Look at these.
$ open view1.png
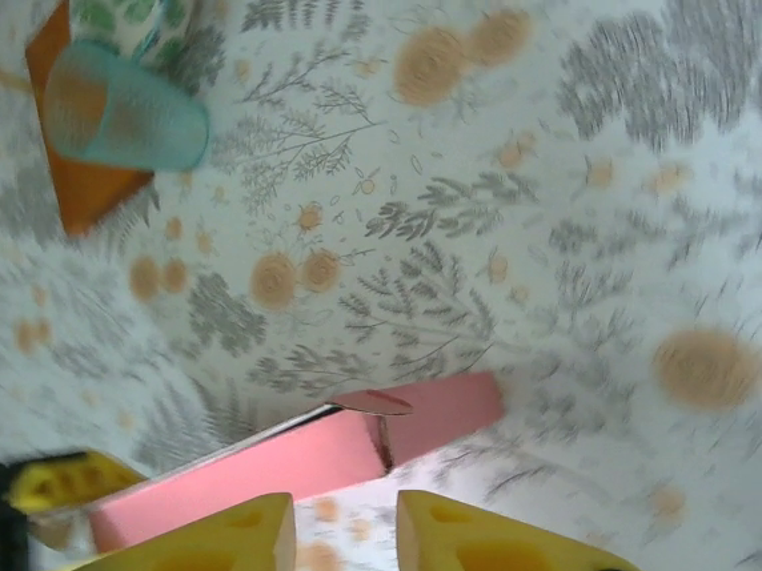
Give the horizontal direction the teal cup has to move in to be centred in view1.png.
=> right
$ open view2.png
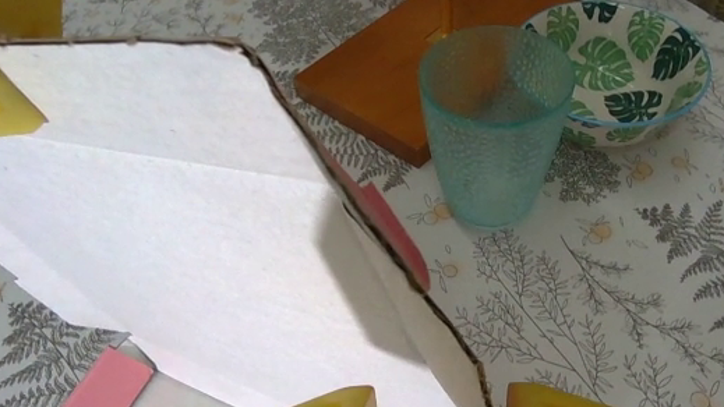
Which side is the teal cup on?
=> right
